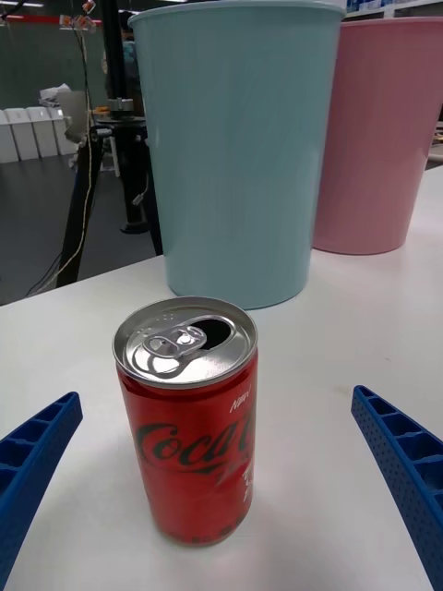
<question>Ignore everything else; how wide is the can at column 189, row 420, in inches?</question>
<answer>Something like 1.9 in.</answer>
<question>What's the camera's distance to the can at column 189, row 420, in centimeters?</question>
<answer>Roughly 11.8 cm.</answer>
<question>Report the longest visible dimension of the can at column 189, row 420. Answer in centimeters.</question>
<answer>It comes to about 10.9 cm.</answer>
